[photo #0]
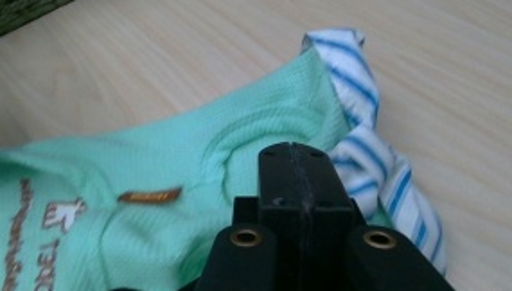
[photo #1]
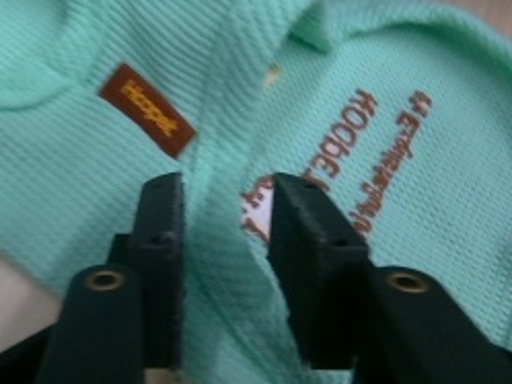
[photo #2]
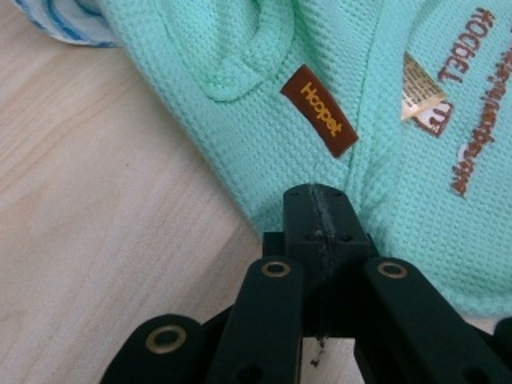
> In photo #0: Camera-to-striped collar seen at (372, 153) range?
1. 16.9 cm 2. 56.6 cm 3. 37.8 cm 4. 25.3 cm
1
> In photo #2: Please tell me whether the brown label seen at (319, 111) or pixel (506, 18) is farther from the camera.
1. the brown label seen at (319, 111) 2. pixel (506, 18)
2
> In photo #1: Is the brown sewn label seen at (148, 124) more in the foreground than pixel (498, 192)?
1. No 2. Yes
2
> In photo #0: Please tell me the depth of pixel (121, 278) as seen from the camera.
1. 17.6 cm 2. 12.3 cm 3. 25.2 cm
1
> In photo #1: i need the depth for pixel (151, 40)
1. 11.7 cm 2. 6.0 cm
1
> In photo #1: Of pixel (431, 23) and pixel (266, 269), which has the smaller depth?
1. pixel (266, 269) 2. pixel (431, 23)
1
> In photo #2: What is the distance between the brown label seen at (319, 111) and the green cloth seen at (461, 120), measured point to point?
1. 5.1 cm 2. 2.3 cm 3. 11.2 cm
1
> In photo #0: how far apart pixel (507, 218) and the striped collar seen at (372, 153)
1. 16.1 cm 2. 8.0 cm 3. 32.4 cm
2
